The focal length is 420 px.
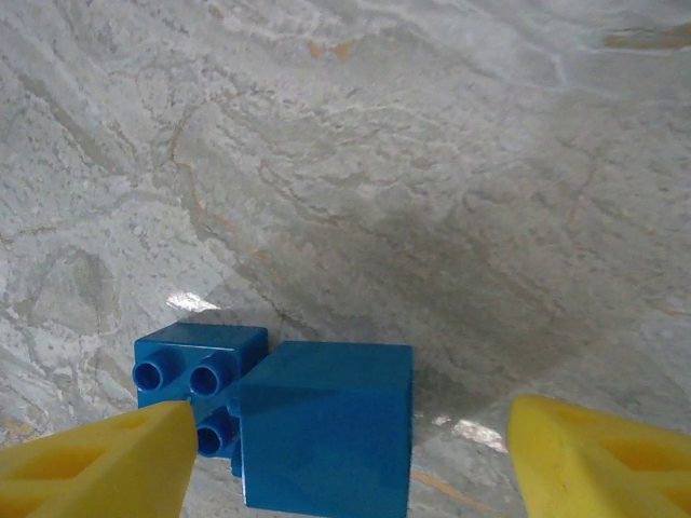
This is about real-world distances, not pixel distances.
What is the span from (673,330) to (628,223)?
0.097 ft

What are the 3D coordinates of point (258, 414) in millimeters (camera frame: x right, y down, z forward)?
(-20, 35, 96)

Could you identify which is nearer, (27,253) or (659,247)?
(659,247)

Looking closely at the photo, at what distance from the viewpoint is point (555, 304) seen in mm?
111

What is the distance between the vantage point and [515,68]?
0.348 ft

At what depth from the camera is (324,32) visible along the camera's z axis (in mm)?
114

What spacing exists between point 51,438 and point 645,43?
0.151 metres

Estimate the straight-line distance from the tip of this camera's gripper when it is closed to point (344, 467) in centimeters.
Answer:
1.1

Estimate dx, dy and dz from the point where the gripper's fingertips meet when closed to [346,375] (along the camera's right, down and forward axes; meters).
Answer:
(-0.001, -0.008, 0.006)

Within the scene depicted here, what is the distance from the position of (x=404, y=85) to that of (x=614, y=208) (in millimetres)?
62

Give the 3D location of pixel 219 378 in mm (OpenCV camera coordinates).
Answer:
(-32, 30, 107)

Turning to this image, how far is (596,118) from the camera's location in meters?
0.104

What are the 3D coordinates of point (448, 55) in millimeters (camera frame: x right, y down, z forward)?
(26, -53, 109)

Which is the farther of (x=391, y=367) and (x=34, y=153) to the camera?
(x=34, y=153)

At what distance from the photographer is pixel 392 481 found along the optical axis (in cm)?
9.3

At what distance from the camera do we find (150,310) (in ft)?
0.439

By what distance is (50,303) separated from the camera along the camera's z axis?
0.141m

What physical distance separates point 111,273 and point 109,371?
0.109ft

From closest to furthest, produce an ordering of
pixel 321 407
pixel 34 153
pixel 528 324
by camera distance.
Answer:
pixel 321 407, pixel 528 324, pixel 34 153

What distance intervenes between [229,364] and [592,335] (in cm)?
9.5

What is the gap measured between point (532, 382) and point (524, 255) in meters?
0.035

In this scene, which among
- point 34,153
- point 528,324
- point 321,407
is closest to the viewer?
point 321,407

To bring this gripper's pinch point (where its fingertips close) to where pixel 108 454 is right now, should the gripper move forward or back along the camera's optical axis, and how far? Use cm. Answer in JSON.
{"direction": "back", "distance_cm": 2.6}

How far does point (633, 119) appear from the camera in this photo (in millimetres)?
102

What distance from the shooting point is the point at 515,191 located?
4.31 inches

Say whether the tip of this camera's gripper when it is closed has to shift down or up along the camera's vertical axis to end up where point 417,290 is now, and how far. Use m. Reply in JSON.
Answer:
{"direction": "up", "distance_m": 0.027}

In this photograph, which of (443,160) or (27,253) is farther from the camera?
(27,253)
